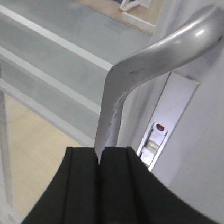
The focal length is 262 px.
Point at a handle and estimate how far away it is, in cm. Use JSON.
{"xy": [157, 46], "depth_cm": 19.9}
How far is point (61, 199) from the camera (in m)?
0.082
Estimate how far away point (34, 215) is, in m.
0.076
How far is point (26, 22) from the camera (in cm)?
33.5
